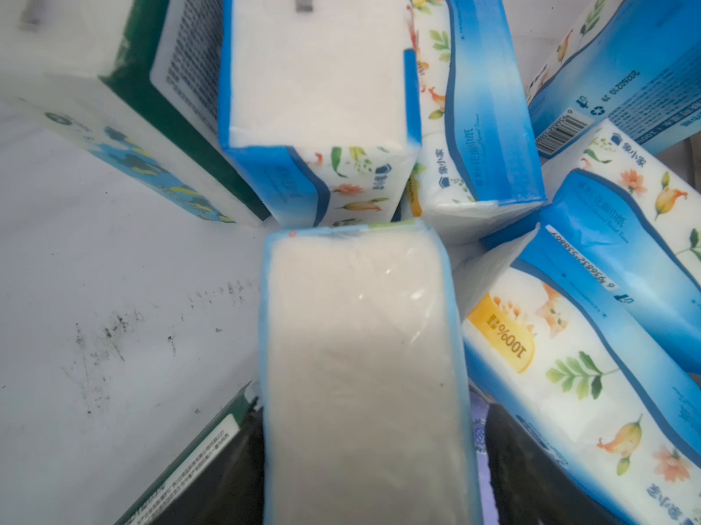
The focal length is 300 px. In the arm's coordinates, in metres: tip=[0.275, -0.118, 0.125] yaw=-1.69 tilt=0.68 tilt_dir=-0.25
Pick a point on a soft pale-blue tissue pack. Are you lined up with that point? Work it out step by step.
Soft pale-blue tissue pack: at (357, 364)
Where the gripper would land, going straight down: (382, 422)
Offset right in the picture ≈ -0.008 m
Offset up in the picture ≈ 0.020 m
Picture right, in the arm's axes = (cos(yaw), sin(yaw)) = (cos(-1.69), sin(-1.69)) = (-0.119, -0.993)
Picture up, in the arm's axes = (-sin(yaw), cos(yaw)) = (0.993, -0.119)
Move = offset right × picture right + offset up × picture up = -0.008 × (-0.119, -0.993) + 0.020 × (0.993, -0.119) = (0.021, 0.006) m
Target = tip + move = (0.275, -0.118) + (0.021, 0.006) = (0.296, -0.112) m
Distance to move = √(0.021² + 0.006²) = 0.022 m
Lined up (within 0.02 m)? 0.022 ≥ 0.02, so no
